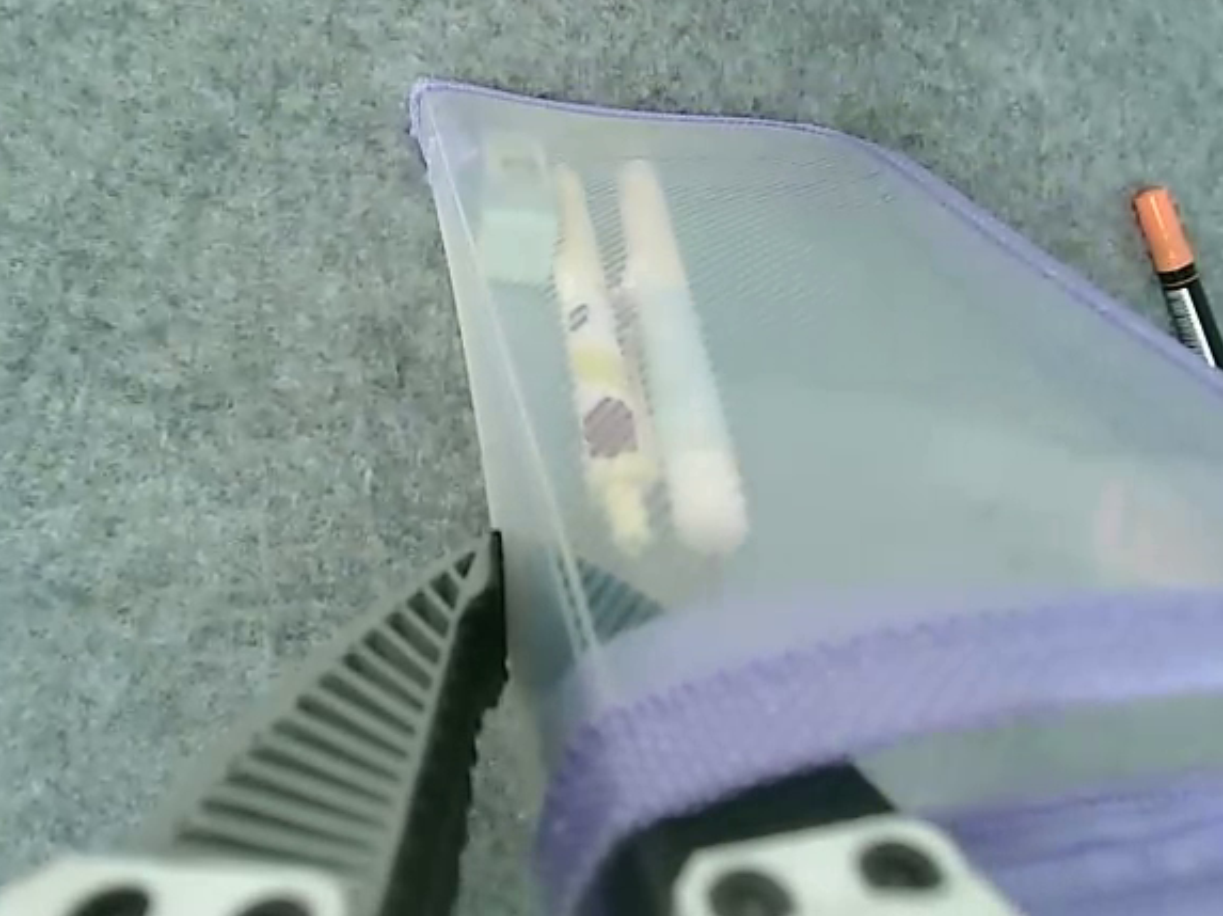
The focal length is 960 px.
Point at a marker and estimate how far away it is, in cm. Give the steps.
Position in the image: (1192, 312)
Edge pixels: (1146, 189), (1209, 364)
Size in the image = √((1209 - 1146)² + (364 - 189)²) = 186 px
True size ≈ 5.9 cm
Depth = focal length × true size / size in the image = 960 × 5.9 / 186 = 30.5 cm
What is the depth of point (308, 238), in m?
0.25
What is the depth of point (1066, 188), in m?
0.30
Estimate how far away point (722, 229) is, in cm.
22.8
